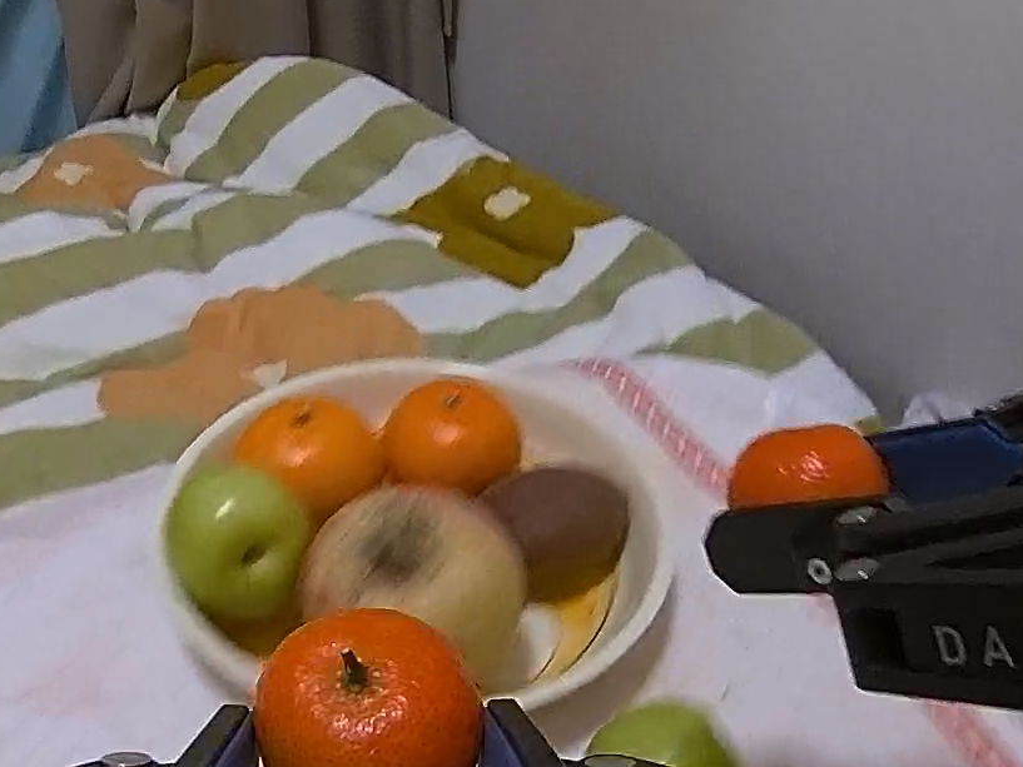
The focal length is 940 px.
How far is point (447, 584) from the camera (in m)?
0.286
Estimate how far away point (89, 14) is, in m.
1.155
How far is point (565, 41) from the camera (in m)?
1.195
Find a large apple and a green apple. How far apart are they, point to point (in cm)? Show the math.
Large apple: at (423, 552), depth ≈ 29.3 cm
Green apple: at (236, 529), depth ≈ 31.1 cm
Difference across the image ≈ 6.2 cm
Depth difference = 31.1 - 29.3 = 1.8 cm
Straight-line distance = sqrt(difference across the image^2 + depth difference^2) = sqrt(6.2^2 + 1.8^2) = 6.5 cm
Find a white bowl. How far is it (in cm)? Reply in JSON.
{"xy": [556, 428], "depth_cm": 40.6}
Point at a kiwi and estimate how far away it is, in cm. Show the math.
Position in the image: (562, 512)
Edges: (536, 468), (596, 582)
Size in pixels = sqrt((596 - 536)^2 + (582 - 468)^2) = 129 px
True size ≈ 5.0 cm
Depth = focal length * true size / size in pixels = 940 * 5.0 / 129 = 36.4 cm
